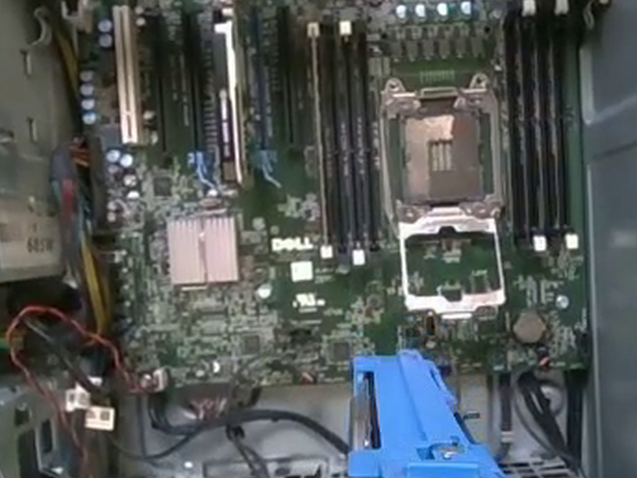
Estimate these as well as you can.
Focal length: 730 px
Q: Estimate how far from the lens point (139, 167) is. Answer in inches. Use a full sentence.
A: The depth of point (139, 167) is 19.0 inches.
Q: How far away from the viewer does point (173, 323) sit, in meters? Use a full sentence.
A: From the lens, point (173, 323) is about 0.482 meters away.
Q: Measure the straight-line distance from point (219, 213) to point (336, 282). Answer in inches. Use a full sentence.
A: The direct distance between point (219, 213) and point (336, 282) works out to 3.5 inches.
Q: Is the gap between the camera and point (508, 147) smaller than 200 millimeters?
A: no
